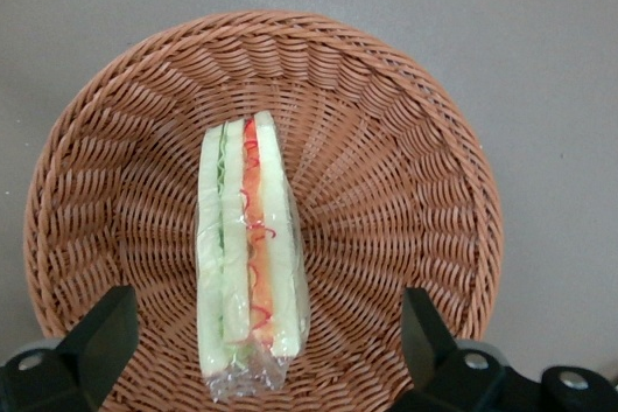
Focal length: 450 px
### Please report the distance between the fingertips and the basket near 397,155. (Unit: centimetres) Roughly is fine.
18

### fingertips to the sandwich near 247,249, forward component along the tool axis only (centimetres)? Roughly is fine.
7

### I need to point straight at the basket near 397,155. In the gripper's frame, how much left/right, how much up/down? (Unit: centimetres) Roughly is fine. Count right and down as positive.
[8, -2]

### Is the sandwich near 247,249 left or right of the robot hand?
left

